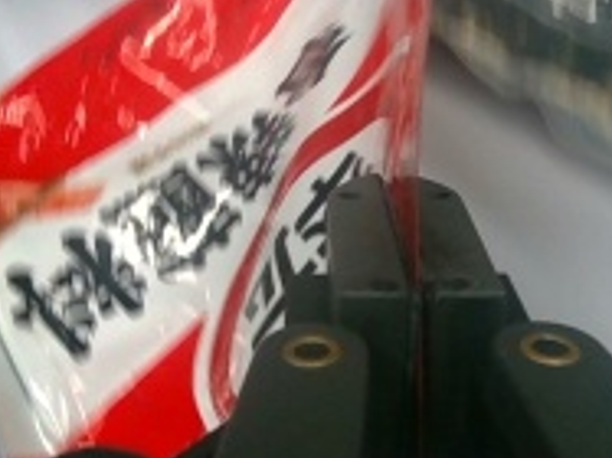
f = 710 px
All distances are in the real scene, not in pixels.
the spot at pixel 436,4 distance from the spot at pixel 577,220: 74 mm
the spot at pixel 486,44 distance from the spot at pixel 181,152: 89 mm
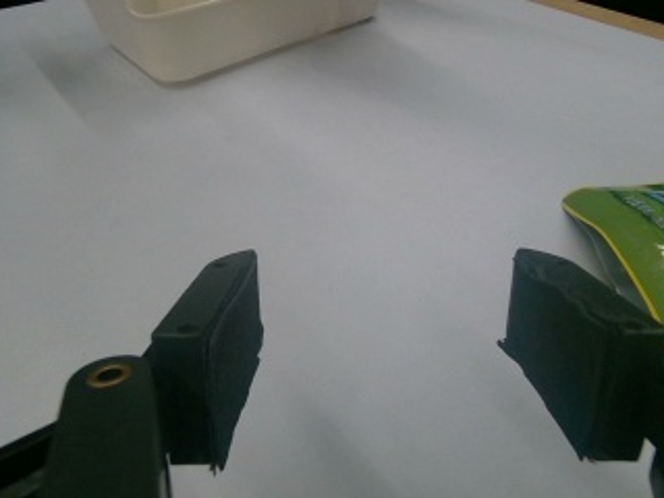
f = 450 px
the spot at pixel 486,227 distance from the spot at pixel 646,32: 328 mm
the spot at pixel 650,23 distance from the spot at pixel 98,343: 532 mm
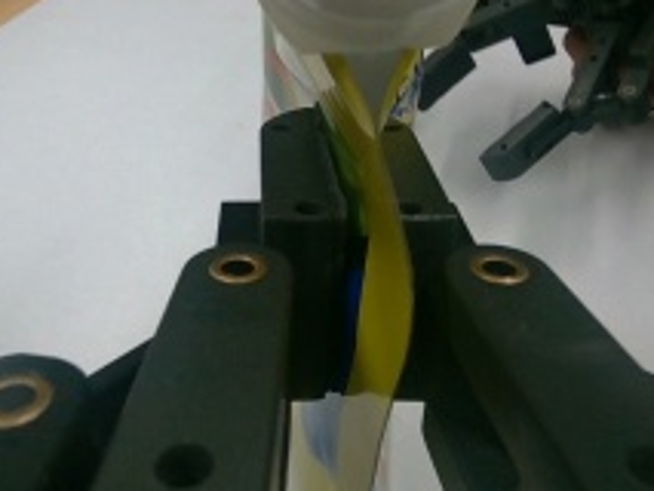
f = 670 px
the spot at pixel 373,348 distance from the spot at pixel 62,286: 271 mm
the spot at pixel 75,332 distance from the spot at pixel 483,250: 258 mm
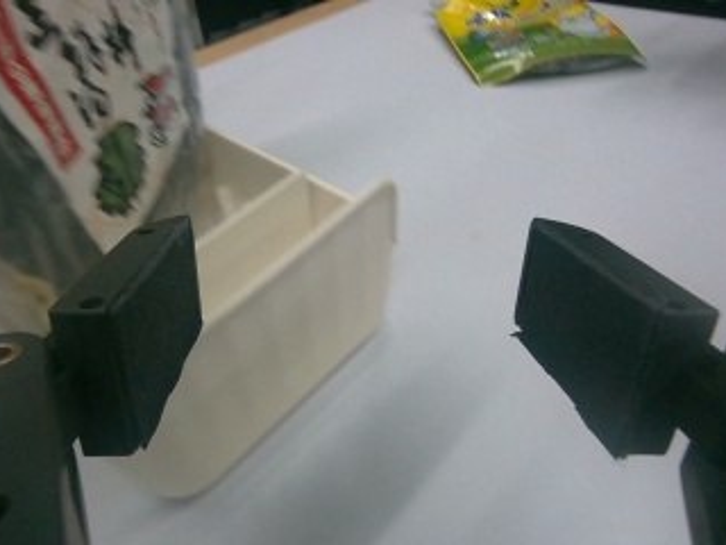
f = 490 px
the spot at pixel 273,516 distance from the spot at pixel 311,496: 16 mm
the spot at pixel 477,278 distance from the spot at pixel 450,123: 165 mm
